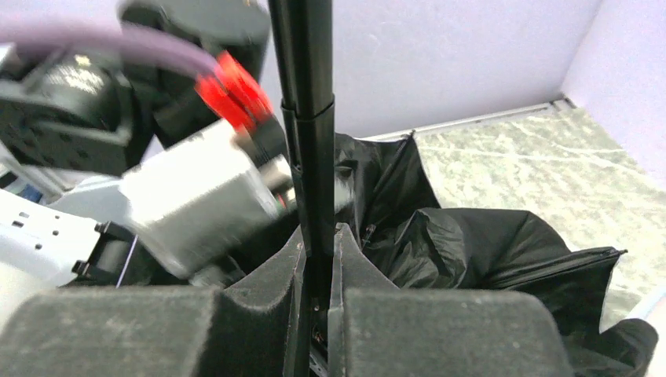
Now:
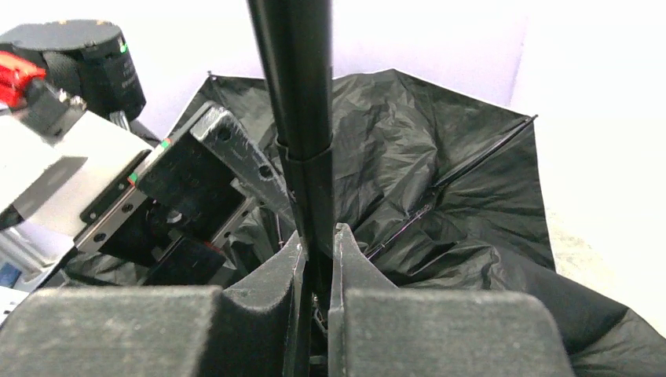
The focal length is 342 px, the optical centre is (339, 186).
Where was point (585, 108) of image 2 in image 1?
out of view
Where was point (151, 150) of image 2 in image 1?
moved
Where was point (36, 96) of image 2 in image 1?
moved
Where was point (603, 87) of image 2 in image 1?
out of view
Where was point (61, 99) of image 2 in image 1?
moved
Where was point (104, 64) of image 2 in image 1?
moved
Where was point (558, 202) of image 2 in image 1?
[639, 148]
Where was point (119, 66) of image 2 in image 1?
moved
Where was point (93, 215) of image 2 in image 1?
moved
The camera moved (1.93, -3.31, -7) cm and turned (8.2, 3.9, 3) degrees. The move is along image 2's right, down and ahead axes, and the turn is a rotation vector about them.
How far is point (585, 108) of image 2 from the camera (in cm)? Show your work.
Match in image 1: out of view, so can't triangulate
Depth ≈ 52.6 cm
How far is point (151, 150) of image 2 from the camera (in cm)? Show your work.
Match in image 1: it moved, so can't triangulate
Depth ≈ 17.6 cm
